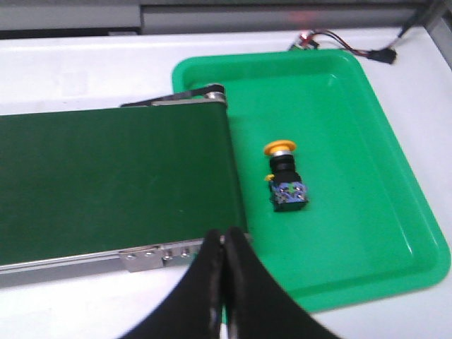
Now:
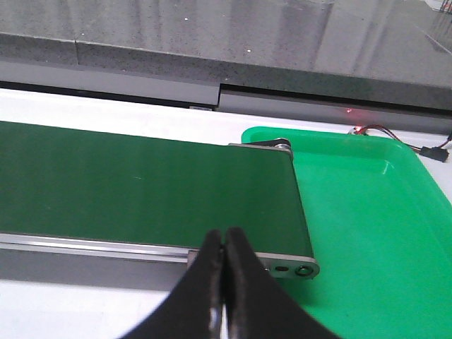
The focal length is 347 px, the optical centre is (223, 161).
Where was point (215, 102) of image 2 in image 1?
[139, 24]
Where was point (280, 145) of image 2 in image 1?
[212, 94]
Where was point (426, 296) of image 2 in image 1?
[359, 227]
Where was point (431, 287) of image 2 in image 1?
[365, 216]
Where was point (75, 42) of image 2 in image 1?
out of view
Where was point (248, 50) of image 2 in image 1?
out of view
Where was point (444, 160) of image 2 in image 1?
[391, 62]
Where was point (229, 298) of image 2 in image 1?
on the gripper
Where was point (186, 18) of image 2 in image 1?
out of view
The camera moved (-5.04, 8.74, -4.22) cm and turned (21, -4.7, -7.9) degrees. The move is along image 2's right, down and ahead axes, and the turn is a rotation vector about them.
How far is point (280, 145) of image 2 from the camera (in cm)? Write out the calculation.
In image 1: (212, 94)
Lens distortion: small
Without the rotation = (212, 94) rotated by (-21, 4.7, 7.9) degrees = (241, 223)
Disparity in y = 223 − 145 = 78 px
Pixels from centre = 223 − 161 = 62 px
Depth = (focal length × move down − pixels from centre × move ahead) ÷ disparity = (347 × 8.74 − 62 × (-4.22)) ÷ 78 = (3032.78 − (-261.64)) ÷ 78 = 3294.42 ÷ 78 = 42.2 cm
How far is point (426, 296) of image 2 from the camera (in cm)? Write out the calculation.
In image 1: (359, 227)
Lens distortion: small
Without the rotation = (359, 227) rotated by (-21, 4.7, 7.9) degrees = (397, 408)
Disparity in y = 408 − 296 = 112 px
Pixels from centre = 408 − 161 = 247 px
Depth = (focal length × move down − pixels from centre × move ahead) ÷ disparity = (347 × 8.74 − 247 × (-4.22)) ÷ 112 = (3032.78 − (-1042.34)) ÷ 112 = 4075.12 ÷ 112 = 36.4 cm
